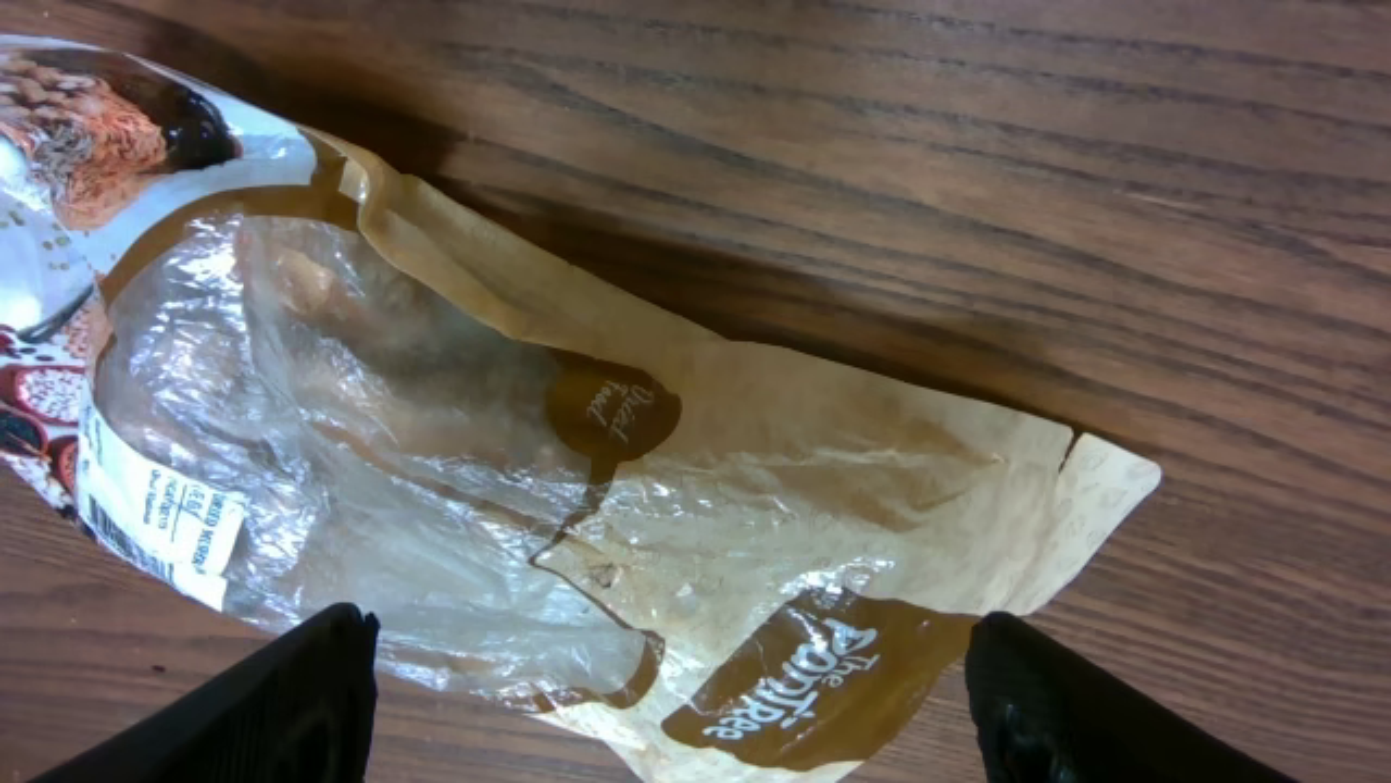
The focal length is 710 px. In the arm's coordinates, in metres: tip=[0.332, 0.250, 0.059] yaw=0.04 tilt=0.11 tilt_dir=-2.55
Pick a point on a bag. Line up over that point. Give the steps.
Bag: pixel (679, 533)
Spot straight below the gripper: (705, 514)
Error right in the image: about -0.004 m
Error up in the image: about -0.004 m
Image right, in the arm's axes = (cos(yaw), sin(yaw)) = (cos(0.04), sin(0.04)) = (0.999, 0.040)
Image up, in the arm's axes = (-sin(yaw), cos(yaw)) = (-0.040, 0.999)
Move = error right * image right + error up * image up = -0.004 * (0.999, 0.040) + (-0.004) * (-0.040, 0.999) = (-0.004, -0.004) m
Goal = tip + move = (0.332, 0.250) + (-0.004, -0.004) = (0.328, 0.246) m
Length of the move = sqrt((-0.004)^2 + (-0.004)^2) = 0.006 m
Lined up before moving (within 0.02 m)? 0.006 < 0.02, so yes
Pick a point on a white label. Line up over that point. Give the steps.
White label: pixel (161, 518)
Spot straight below the gripper: (705, 514)
Error right in the image: about -0.106 m
Error up in the image: about -0.011 m
Image right, in the arm's axes = (cos(yaw), sin(yaw)) = (cos(0.04), sin(0.04)) = (0.999, 0.040)
Image up, in the arm's axes = (-sin(yaw), cos(yaw)) = (-0.040, 0.999)
Move = error right * image right + error up * image up = -0.106 * (0.999, 0.040) + (-0.011) * (-0.040, 0.999) = (-0.105, -0.015) m
Goal = tip + move = (0.332, 0.250) + (-0.105, -0.015) = (0.227, 0.235) m
Length of the move = sqrt((-0.105)^2 + (-0.015)^2) = 0.106 m
Lined up before moving (within 0.02 m)? 0.106 >= 0.02, so no
